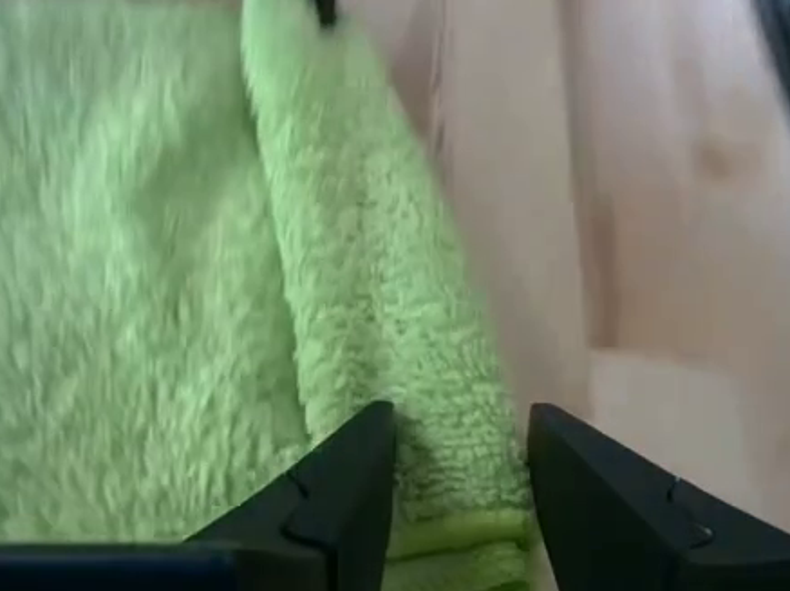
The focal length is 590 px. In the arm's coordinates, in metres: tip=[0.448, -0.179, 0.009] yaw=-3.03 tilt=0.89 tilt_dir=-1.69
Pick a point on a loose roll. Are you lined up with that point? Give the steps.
Loose roll: at (362, 272)
Where the gripper would land if lowered vertically: (472, 432)
Offset right in the image ≈ -0.023 m
Offset up in the image ≈ 0.032 m
Image right, in the arm's axes = (cos(yaw), sin(yaw)) = (cos(-3.03), sin(-3.03)) = (-0.994, -0.111)
Image up, in the arm's axes = (-sin(yaw), cos(yaw)) = (0.111, -0.994)
Move = offset right × image right + offset up × image up = -0.023 × (-0.994, -0.111) + 0.032 × (0.111, -0.994) = (0.026, -0.029) m
New position = tip + move = (0.448, -0.179) + (0.026, -0.029) = (0.474, -0.208) m
Length of the move = √(0.026² + (-0.029)²) = 0.039 m
Lined up (within 0.02 m)? 0.039 ≥ 0.02, so no
